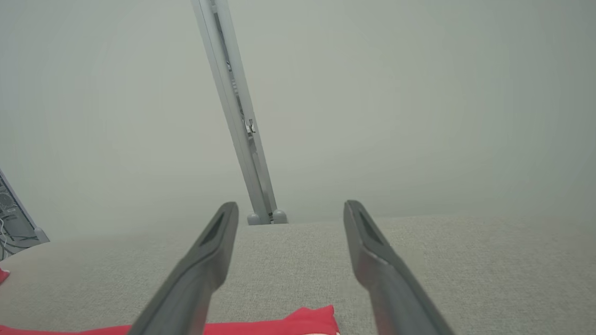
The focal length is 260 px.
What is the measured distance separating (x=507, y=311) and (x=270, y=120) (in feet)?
1.815

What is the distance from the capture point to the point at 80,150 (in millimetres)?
789

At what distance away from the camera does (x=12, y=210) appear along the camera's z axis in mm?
1423

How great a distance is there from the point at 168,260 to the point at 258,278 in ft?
0.528

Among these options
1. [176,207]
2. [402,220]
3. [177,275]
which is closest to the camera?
[177,275]

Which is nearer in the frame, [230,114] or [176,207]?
[230,114]

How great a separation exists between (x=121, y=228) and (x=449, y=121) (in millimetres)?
1034

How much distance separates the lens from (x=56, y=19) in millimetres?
649

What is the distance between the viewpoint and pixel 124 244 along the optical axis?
45.7 centimetres

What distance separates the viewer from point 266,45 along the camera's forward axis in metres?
0.591

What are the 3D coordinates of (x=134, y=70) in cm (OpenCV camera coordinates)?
(-41.4, -24.6, 66.0)

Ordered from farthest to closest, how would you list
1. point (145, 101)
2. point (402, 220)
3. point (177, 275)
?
1. point (145, 101)
2. point (402, 220)
3. point (177, 275)

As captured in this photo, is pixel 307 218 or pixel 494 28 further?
pixel 307 218

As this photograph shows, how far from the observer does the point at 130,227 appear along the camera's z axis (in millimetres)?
869

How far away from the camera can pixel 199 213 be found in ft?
2.592

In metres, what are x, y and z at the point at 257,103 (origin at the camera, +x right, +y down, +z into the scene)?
(-0.099, -0.154, 0.642)

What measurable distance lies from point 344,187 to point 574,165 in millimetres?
475

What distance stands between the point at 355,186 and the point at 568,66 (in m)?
0.458

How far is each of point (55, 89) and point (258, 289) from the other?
2.843 feet

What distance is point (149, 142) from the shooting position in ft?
2.392

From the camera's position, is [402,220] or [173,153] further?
[173,153]

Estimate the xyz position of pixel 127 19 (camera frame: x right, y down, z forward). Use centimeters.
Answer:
(-40.1, -34.8, 61.7)

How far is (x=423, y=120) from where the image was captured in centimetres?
57.8
